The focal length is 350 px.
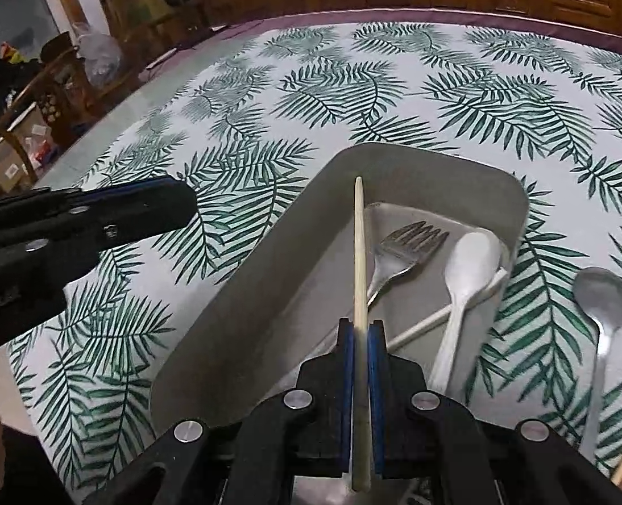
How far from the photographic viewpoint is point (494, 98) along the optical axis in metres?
0.31

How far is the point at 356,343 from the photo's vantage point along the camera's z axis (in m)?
0.12

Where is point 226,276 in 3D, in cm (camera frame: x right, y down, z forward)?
(-6.3, 1.8, 25.5)

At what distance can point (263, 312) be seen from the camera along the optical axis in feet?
0.67

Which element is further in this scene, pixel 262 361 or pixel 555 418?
pixel 262 361

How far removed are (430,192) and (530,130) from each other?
147 mm

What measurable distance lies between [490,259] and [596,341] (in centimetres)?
8.2

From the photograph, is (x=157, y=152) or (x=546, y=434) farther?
(x=157, y=152)

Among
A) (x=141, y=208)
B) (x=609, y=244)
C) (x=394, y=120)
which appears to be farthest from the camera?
(x=394, y=120)

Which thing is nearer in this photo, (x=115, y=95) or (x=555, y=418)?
(x=555, y=418)

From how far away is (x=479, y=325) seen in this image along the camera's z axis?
172 millimetres

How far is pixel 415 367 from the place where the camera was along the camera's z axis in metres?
0.09

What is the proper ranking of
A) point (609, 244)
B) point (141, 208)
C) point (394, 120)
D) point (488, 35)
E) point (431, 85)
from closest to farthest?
point (141, 208) < point (609, 244) < point (394, 120) < point (431, 85) < point (488, 35)

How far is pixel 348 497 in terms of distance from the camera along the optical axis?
14.0 cm

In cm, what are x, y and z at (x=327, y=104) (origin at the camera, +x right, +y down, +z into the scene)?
(1.5, -17.0, 38.0)

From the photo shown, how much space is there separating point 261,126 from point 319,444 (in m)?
0.38

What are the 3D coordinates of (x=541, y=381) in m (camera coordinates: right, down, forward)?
(0.117, 0.069, 0.144)

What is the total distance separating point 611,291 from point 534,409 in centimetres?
9.2

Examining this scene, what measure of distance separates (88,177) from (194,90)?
0.24 meters

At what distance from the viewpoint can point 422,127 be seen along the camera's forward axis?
304mm

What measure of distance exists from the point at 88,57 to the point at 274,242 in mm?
1931

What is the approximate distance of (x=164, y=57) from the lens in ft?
4.49

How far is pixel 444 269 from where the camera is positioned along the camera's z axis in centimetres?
19.9
